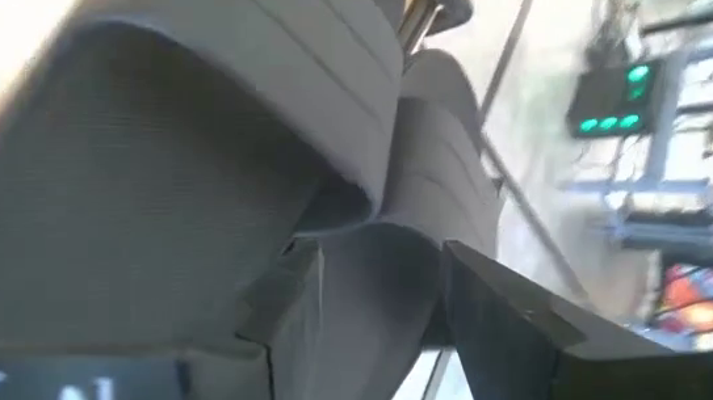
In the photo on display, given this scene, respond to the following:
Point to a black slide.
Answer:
(209, 175)

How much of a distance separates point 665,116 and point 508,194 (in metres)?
1.312

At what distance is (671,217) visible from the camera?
9.290 feet

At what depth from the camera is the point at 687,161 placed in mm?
2617

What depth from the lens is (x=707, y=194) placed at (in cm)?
255.0

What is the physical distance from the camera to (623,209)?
9.818ft

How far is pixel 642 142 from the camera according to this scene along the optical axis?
286.6 cm

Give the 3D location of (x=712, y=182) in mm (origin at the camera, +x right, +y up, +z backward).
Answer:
(2015, 97, -2486)

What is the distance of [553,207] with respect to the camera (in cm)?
278.2

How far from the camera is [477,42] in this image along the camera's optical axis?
89.52 inches

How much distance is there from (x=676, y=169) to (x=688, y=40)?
1226 mm

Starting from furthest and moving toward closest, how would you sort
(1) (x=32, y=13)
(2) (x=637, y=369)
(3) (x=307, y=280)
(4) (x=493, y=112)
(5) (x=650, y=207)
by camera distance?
(5) (x=650, y=207), (4) (x=493, y=112), (1) (x=32, y=13), (3) (x=307, y=280), (2) (x=637, y=369)

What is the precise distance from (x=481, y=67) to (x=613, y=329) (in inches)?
95.09

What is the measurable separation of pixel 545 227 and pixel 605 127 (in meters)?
0.858

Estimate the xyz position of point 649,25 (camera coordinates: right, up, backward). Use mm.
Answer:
(2380, 1421, -3554)

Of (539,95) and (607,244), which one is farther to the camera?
(607,244)

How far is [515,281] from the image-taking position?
0.086 m

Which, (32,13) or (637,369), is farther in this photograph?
(32,13)
